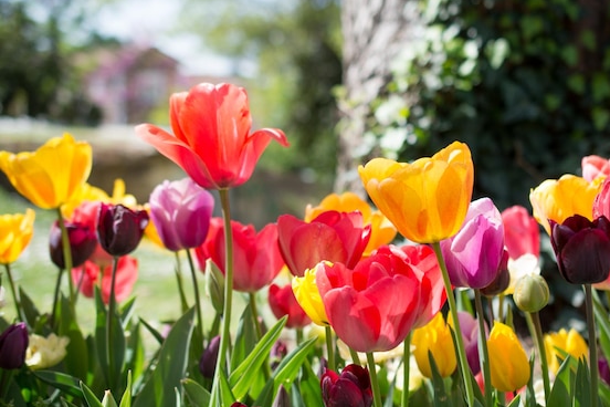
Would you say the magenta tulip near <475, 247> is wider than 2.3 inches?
no
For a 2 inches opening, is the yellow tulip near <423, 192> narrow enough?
no
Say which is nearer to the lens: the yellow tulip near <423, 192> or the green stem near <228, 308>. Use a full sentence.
Depth-wise, of the yellow tulip near <423, 192> and the green stem near <228, 308>, the nearer is the yellow tulip.
